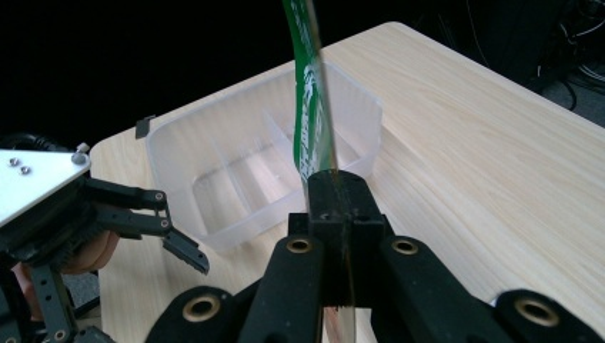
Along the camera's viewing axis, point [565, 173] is 34.3 cm out.
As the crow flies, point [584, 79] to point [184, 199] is 180.4 cm.
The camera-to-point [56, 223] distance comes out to 20.1 cm.
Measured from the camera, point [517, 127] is 39.6 cm away.
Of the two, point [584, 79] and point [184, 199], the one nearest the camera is point [184, 199].
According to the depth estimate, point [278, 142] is 40.6 cm from the camera.
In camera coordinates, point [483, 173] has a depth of 35.9 cm.
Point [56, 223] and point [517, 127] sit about 48.6 cm from each other.
